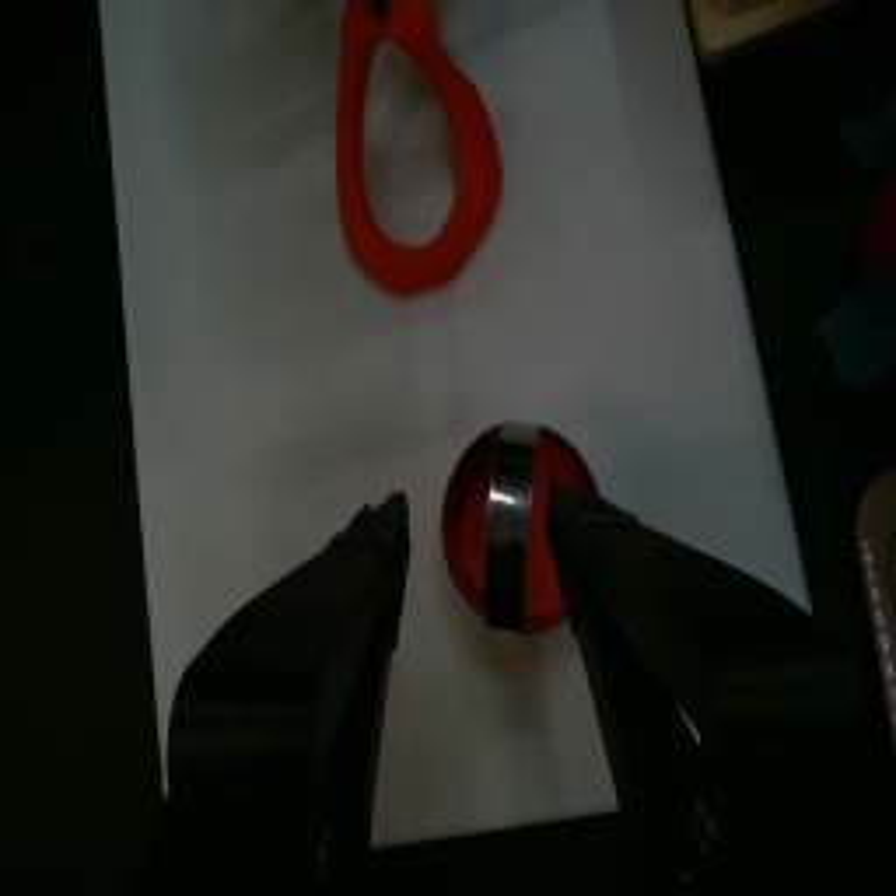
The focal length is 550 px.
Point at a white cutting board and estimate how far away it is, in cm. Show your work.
Location: (281, 393)
Endpoints: (138, 431), (759, 380)
Apparent span = √((759 - 138)² + (431 - 380)²) = 623 px
Actual span ≈ 27.7 cm
Distance = focal length · actual span / apparent span = 550 · 27.7 / 623 = 24.5 cm
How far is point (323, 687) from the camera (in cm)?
7.3
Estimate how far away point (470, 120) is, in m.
0.23
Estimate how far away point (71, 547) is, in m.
0.27
